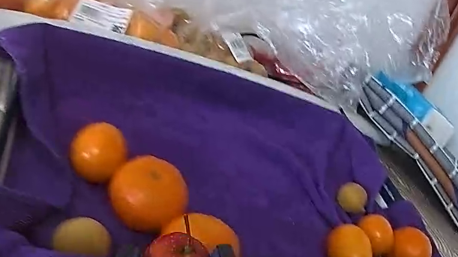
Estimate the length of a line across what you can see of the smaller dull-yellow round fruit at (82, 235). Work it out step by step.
Actual span ≈ 2.6 cm
Opposite edges: (54, 232), (111, 239)
Apparent span = sqrt((111 - 54)^2 + (239 - 232)^2) = 57 px
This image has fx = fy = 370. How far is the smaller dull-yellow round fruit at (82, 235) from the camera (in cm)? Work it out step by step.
Distance = focal length * actual span / apparent span = 370 * 2.6 / 57 = 16.9 cm
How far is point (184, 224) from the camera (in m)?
0.17
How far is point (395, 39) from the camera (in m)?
0.35
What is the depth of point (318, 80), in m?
0.40
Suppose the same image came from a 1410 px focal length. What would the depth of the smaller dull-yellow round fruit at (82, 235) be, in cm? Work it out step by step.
Distance = focal length * actual span / apparent span = 1410 * 2.6 / 57 = 64.3 cm
